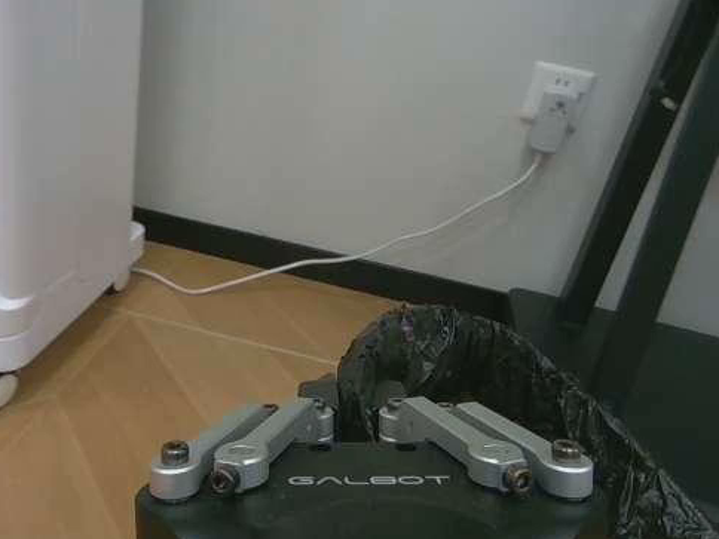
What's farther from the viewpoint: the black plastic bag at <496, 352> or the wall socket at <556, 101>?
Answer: the wall socket
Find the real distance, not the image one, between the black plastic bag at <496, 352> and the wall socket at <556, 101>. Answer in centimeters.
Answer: approx. 69.3 centimeters
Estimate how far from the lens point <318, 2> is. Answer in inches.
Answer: approx. 34.1 inches
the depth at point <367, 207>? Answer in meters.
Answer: approx. 0.996 meters
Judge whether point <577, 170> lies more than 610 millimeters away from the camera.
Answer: yes
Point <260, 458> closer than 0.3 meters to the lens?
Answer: yes
